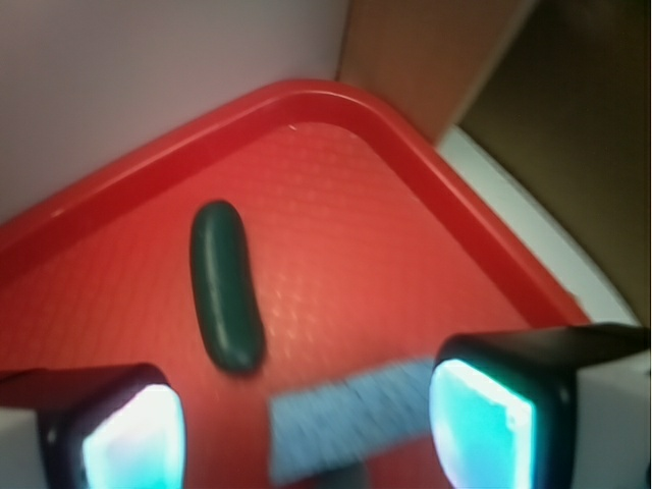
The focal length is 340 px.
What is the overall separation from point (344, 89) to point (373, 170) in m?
0.047

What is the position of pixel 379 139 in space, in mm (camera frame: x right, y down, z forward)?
(38, -59, 179)

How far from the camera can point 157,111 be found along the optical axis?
0.505ft

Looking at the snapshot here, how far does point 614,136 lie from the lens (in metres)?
0.135

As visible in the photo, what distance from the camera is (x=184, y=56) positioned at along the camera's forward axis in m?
0.141

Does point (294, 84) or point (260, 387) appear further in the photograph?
point (294, 84)

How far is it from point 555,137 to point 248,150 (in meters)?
0.157

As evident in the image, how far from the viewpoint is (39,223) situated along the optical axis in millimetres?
146

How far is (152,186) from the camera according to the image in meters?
0.165

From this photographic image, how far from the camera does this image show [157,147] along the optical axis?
6.41 inches

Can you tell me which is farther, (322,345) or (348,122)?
(348,122)

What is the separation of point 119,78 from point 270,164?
0.078 meters

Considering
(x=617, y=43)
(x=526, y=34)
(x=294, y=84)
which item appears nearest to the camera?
(x=617, y=43)

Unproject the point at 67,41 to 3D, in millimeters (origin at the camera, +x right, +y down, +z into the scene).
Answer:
(-86, -74, 109)

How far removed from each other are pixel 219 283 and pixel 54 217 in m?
0.088

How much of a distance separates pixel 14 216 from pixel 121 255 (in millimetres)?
54

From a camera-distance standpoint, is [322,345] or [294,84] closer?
[322,345]

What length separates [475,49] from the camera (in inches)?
4.86

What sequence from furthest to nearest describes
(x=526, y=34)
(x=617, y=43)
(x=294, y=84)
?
(x=294, y=84) > (x=526, y=34) > (x=617, y=43)

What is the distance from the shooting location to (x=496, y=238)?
0.506ft

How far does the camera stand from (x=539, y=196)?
184 mm

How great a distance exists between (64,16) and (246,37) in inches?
2.93

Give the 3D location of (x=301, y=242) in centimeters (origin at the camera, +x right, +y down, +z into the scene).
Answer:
(-0.4, -0.3, 16.4)
